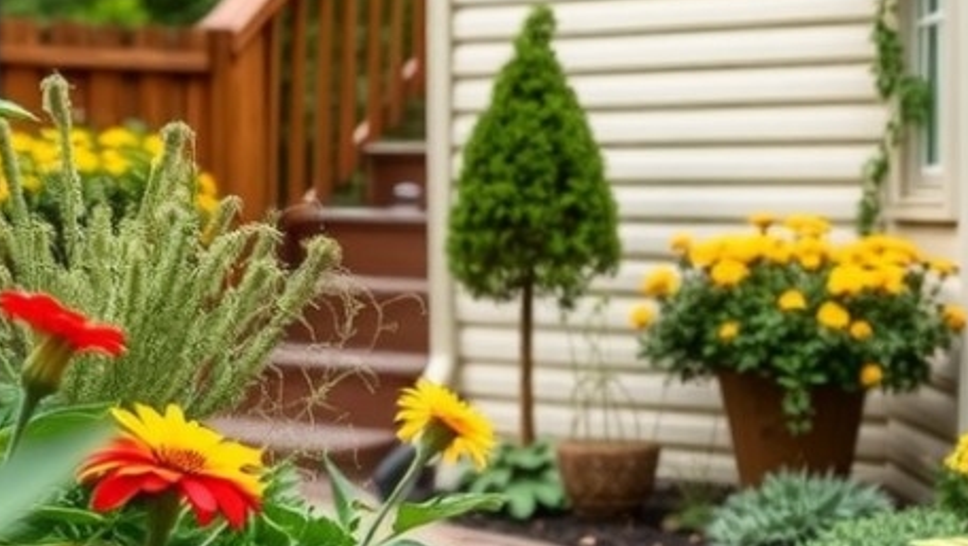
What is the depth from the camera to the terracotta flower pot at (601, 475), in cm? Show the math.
Edge pixels: (556, 455), (660, 455)
Physical size parallel to the image plane ≈ 27.7 cm
Size in pixels = 660 - 556 = 104 px
Focal length ≈ 1930 px
Depth = focal length · physical size / size in pixels = 1930 · 27.7 / 104 = 514.0 cm
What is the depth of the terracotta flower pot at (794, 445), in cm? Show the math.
Edge pixels: (720, 397), (866, 397)
Physical size parallel to the image plane ≈ 37.7 cm
Size in pixels = 866 - 720 = 146 px
Depth = focal length · physical size / size in pixels = 1930 · 37.7 / 146 = 498.4 cm
